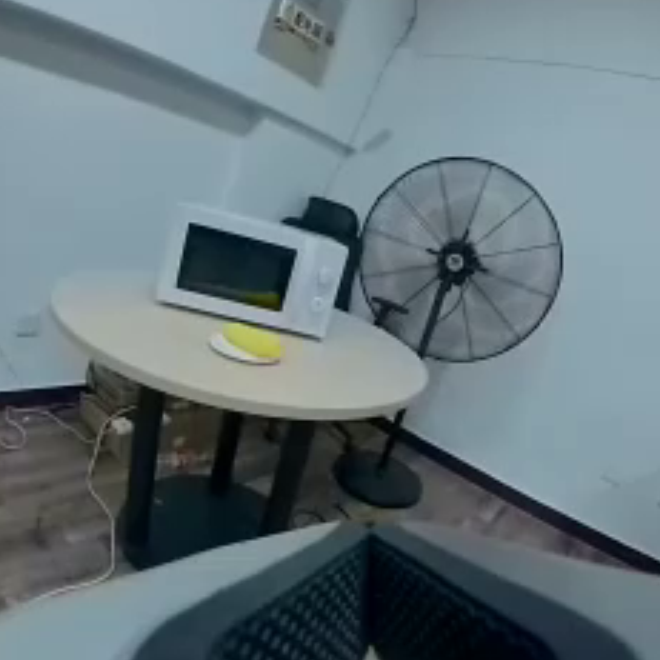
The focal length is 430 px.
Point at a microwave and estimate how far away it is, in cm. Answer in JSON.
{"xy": [270, 275], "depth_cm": 105.0}
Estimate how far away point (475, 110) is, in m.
2.042
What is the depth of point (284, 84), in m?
1.852
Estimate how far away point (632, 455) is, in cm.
167.9
